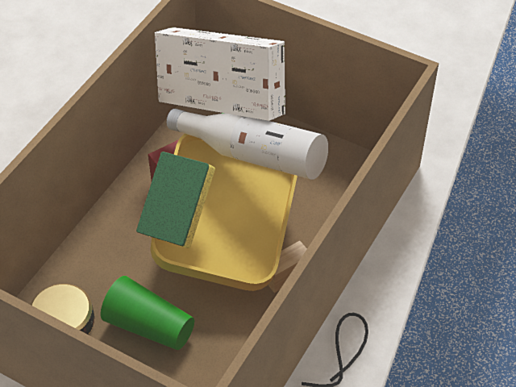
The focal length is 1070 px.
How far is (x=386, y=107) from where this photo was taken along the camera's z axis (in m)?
1.561

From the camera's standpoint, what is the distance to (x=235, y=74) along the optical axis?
4.603 feet

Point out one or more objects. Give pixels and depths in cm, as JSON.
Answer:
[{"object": "sponge", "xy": [176, 199], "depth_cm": 138.7}, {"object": "tray", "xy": [232, 222], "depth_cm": 147.1}]

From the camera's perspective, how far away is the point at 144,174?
1619 mm

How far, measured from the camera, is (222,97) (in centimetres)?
142.8

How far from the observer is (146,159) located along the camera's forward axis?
1638mm

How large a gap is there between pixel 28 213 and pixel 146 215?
0.526ft

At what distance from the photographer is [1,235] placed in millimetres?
1380

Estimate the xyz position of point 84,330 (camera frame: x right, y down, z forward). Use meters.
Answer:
(-0.232, 0.183, 1.424)

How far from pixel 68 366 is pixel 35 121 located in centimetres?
54.7

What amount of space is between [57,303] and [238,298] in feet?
0.807

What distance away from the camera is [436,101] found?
171.7 cm

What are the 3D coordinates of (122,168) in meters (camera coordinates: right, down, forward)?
(-0.206, -0.038, 1.619)

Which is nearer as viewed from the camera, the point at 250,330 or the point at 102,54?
the point at 250,330

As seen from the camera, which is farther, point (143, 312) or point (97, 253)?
point (97, 253)

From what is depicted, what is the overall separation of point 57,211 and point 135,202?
0.446ft

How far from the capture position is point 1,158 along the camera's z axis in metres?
1.643

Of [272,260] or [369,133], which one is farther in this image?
[369,133]
